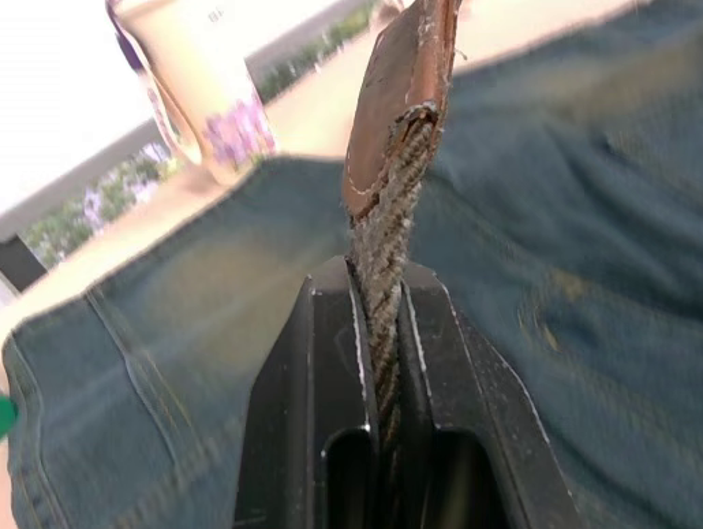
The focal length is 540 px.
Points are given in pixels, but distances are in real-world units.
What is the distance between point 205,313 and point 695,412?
24.5cm

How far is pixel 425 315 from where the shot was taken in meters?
0.071

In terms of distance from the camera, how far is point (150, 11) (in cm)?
36.7

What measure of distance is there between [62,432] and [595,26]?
48.8cm

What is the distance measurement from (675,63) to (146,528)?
0.384 meters

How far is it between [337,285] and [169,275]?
319mm

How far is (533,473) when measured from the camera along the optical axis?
0.191 ft

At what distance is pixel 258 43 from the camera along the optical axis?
0.791 metres

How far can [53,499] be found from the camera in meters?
0.242

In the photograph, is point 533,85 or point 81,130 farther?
point 81,130

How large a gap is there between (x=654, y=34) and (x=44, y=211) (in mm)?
638

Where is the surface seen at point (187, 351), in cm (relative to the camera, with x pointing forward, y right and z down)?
(29.3, -9.1, 4.8)

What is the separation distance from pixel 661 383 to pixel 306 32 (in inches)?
31.43

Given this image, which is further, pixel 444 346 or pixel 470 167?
pixel 470 167

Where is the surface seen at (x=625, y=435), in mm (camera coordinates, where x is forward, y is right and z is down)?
(179, 89, 55)

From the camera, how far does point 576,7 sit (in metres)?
0.511

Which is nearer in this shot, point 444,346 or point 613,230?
point 444,346

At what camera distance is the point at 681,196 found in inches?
9.92

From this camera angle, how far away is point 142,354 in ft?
1.007

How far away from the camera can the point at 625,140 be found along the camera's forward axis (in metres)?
0.294

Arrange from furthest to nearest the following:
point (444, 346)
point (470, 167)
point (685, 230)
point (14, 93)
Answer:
point (14, 93) → point (470, 167) → point (685, 230) → point (444, 346)

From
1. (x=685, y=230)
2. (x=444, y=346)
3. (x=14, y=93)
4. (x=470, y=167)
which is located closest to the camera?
(x=444, y=346)

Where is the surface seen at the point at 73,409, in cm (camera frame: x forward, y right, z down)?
(28.5, -15.2, 7.9)
